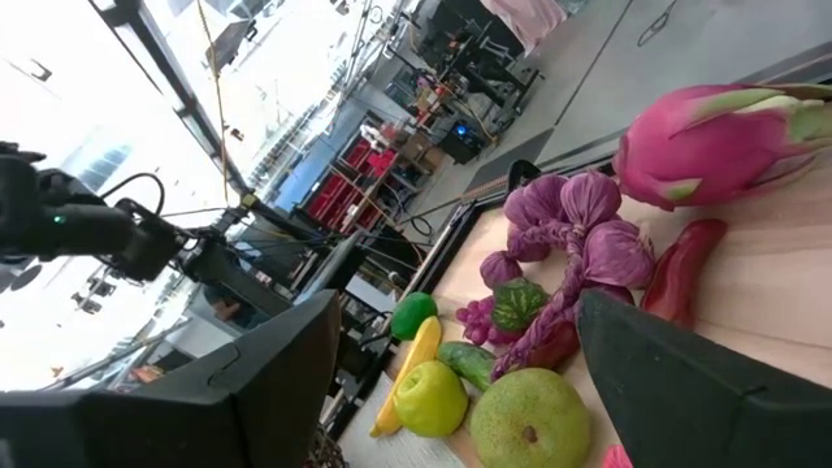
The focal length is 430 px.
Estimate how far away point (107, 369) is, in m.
3.52
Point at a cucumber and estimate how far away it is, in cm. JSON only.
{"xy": [463, 356], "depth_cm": 43.8}
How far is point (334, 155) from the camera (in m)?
4.39
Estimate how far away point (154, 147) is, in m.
3.26
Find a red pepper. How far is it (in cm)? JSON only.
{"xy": [668, 297], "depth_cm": 27.0}
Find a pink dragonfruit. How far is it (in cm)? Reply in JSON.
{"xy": [726, 137], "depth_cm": 25.2}
